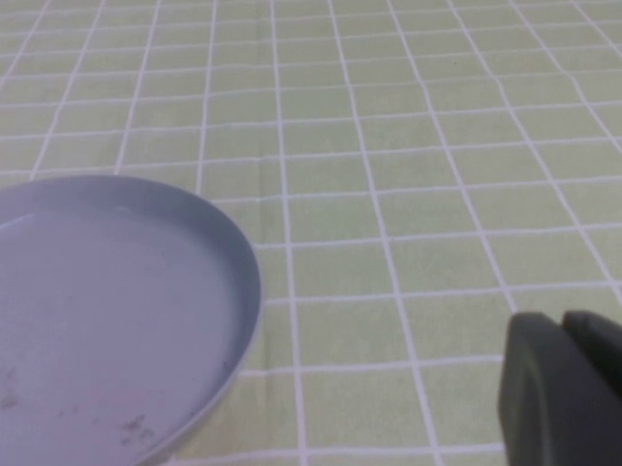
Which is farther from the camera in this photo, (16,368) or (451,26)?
(451,26)

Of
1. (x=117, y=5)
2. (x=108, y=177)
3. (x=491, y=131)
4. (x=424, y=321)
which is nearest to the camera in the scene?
(x=424, y=321)

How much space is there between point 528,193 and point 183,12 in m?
0.348

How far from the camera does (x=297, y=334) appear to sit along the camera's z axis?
1.020 ft

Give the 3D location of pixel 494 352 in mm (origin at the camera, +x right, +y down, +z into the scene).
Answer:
(78, 51, 302)

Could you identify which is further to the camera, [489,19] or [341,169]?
[489,19]

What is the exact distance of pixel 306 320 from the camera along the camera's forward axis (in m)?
0.318

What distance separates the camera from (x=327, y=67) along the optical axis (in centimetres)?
51.5

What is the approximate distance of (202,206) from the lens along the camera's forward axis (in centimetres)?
35.6

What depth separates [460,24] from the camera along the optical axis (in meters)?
0.572

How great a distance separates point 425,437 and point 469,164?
0.194 meters

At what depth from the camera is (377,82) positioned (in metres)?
0.496

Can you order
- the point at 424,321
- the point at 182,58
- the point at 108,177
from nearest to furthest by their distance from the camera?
the point at 424,321 < the point at 108,177 < the point at 182,58

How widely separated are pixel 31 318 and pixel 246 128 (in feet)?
0.622

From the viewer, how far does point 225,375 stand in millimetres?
291

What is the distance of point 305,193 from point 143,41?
240 mm

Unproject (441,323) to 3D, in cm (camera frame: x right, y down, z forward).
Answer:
(5.8, 4.1, 31.6)

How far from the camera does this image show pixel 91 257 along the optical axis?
0.348 m

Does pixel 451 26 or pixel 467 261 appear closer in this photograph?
pixel 467 261

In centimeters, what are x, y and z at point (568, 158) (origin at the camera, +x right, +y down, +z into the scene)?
(15.1, -4.4, 42.0)

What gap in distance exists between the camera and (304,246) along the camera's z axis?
0.358 m

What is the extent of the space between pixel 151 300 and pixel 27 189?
100 mm
